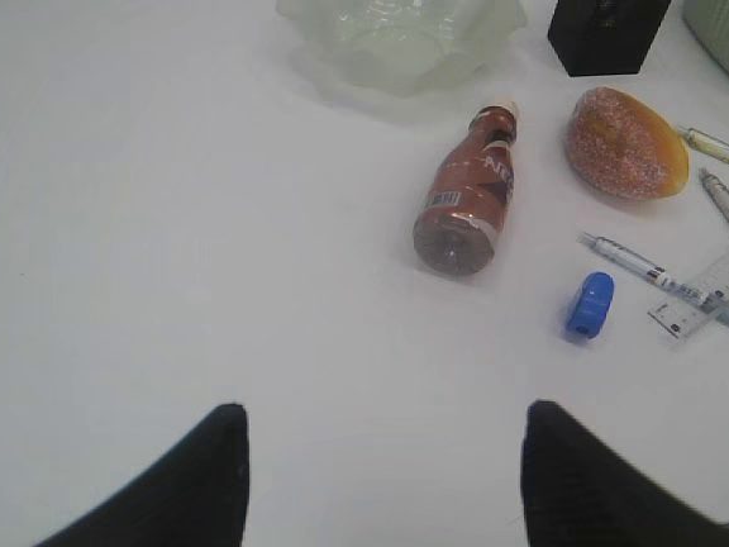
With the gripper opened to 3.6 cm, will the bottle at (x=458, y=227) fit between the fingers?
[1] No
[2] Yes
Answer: 1
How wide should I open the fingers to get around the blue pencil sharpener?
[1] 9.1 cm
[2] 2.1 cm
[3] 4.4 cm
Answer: 2
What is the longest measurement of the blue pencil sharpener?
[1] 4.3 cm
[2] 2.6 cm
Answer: 1
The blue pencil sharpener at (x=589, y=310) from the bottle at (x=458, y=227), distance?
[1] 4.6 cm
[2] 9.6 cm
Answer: 2
